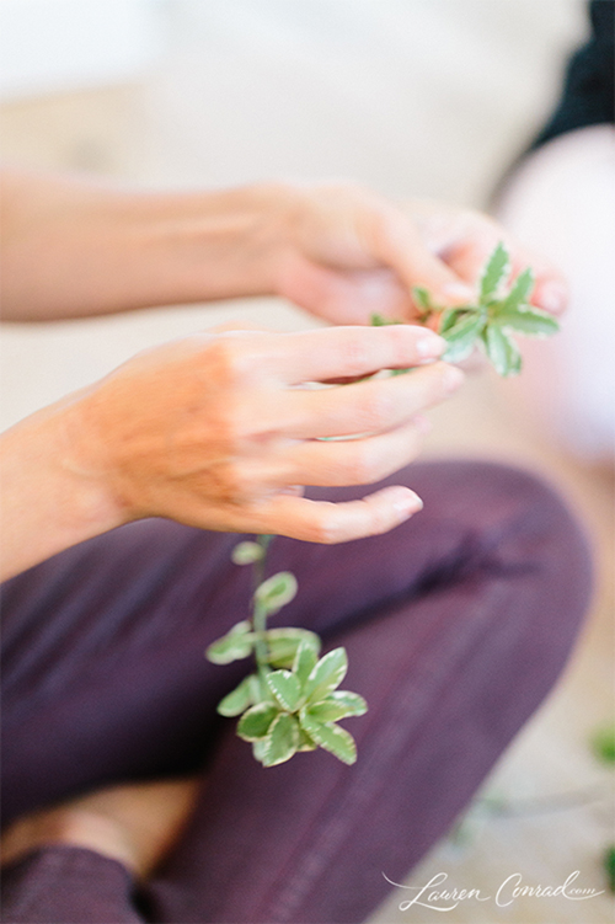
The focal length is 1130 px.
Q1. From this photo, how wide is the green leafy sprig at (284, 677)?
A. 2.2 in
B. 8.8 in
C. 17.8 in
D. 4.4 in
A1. A

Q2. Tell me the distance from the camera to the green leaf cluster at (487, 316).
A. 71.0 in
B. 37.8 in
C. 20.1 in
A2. C

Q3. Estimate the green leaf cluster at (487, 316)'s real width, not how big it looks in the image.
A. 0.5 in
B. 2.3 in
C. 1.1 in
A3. B

